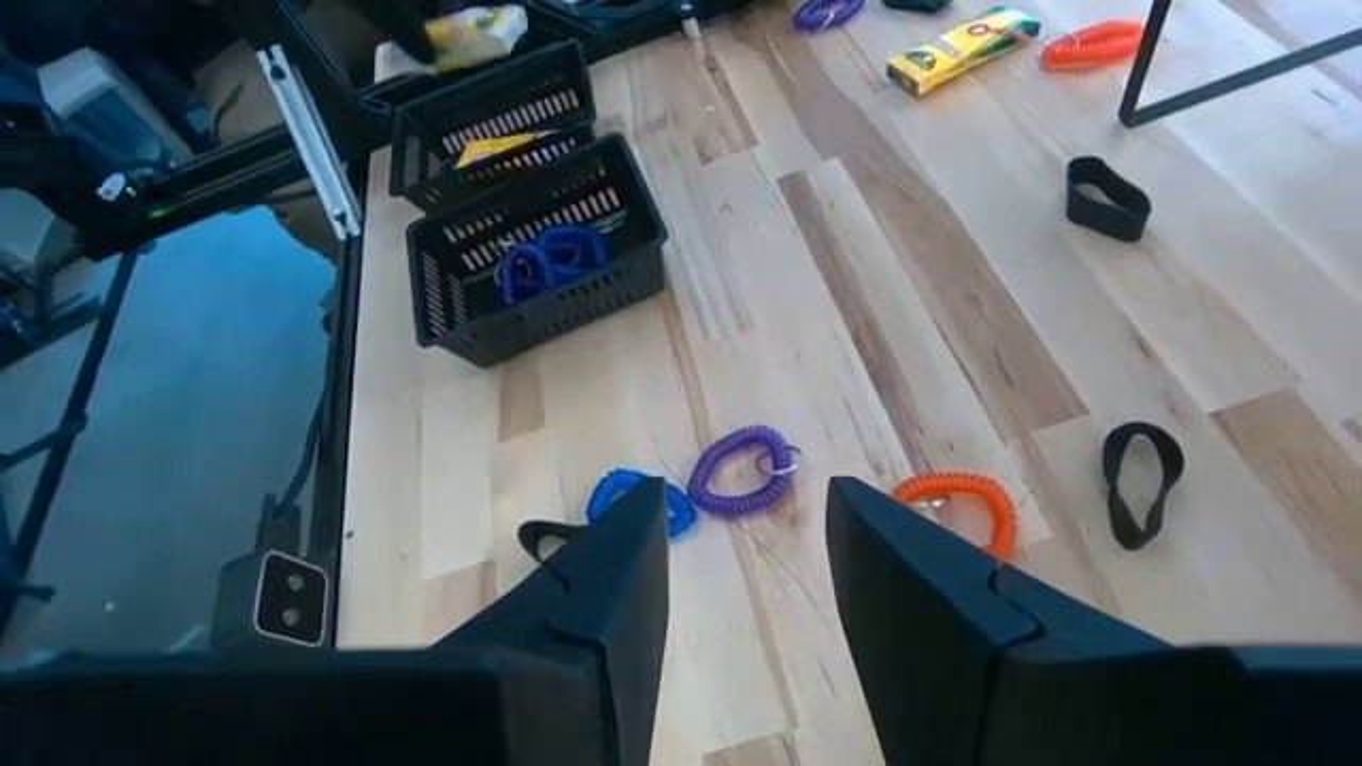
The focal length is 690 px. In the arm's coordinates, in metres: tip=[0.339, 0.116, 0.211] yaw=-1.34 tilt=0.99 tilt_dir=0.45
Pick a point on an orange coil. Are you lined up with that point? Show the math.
Orange coil: pixel (933, 486)
Spot straight below the gripper: (890, 716)
Offset right in the image ≈ 0.034 m
Offset up in the image ≈ 0.098 m
Image right, in the arm's axes = (cos(yaw), sin(yaw)) = (cos(-1.34), sin(-1.34)) = (0.229, -0.973)
Image up, in the arm's axes = (-sin(yaw), cos(yaw)) = (0.973, 0.229)
Move = offset right · image right + offset up · image up = 0.034 · (0.229, -0.973) + 0.098 · (0.973, 0.229) = (0.103, -0.011) m
Target = tip + move = (0.339, 0.116) + (0.103, -0.011) = (0.442, 0.105) m
Length of the move = √(0.103² + (-0.011)²) = 0.104 m
Lined up (within 0.02 m)? 0.104 ≥ 0.02, so no
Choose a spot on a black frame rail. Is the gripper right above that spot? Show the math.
Black frame rail: pixel (1133, 115)
Spot straight below the gripper: (890, 716)
Offset right in the image ≈ 0.192 m
Offset up in the image ≈ 0.323 m
Image right, in the arm's axes = (cos(yaw), sin(yaw)) = (cos(-1.34), sin(-1.34)) = (0.229, -0.973)
Image up, in the arm's axes = (-sin(yaw), cos(yaw)) = (0.973, 0.229)
Move = offset right · image right + offset up · image up = 0.192 · (0.229, -0.973) + 0.323 · (0.973, 0.229) = (0.358, -0.113) m
Target = tip + move = (0.339, 0.116) + (0.358, -0.113) = (0.697, 0.003) m
Length of the move = √(0.358² + (-0.113)²) = 0.375 m
Lined up (within 0.02 m)? 0.375 ≥ 0.02, so no
